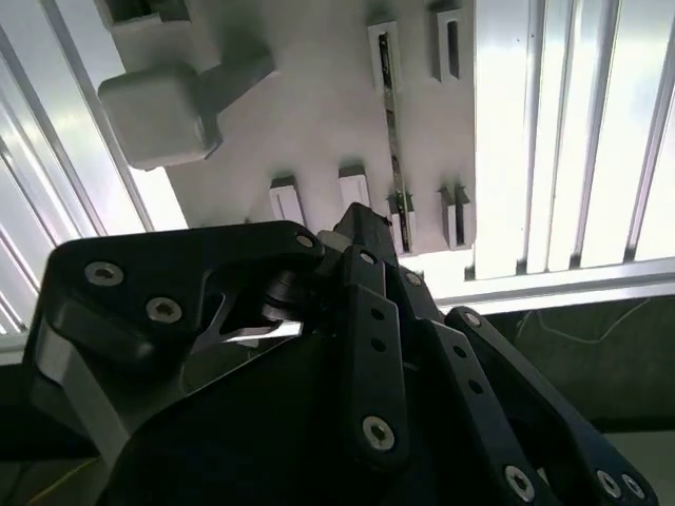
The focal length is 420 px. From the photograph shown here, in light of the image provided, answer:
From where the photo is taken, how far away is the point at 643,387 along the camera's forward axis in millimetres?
1578

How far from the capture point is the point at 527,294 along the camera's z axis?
1.113 feet

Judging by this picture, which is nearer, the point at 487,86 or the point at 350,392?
the point at 350,392

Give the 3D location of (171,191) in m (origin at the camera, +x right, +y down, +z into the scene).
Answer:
(-0.119, -0.042, 0.301)

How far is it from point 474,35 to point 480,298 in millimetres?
200

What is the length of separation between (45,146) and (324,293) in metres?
0.275

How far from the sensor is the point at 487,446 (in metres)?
0.069

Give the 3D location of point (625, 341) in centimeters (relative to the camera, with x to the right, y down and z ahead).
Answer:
(102.9, 32.4, 146.6)

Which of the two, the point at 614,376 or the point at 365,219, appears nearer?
the point at 365,219

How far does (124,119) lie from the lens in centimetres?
13.0

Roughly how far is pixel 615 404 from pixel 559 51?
1.840 meters

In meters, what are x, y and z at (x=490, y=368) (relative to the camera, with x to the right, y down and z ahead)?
(0.041, 0.031, 0.110)

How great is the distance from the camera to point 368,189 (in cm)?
28.5

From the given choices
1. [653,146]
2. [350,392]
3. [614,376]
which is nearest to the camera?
[350,392]

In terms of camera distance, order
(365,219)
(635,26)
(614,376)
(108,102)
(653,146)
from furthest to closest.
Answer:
(614,376) → (653,146) → (635,26) → (365,219) → (108,102)

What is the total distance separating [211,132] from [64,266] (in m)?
0.082

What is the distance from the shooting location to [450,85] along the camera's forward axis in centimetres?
25.3

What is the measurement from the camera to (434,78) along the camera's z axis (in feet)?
0.822

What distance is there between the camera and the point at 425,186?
28.6 centimetres

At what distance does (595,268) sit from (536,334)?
1.266m

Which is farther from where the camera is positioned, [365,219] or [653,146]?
[653,146]

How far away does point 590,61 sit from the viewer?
24.8 cm

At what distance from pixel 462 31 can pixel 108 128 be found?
0.231 m
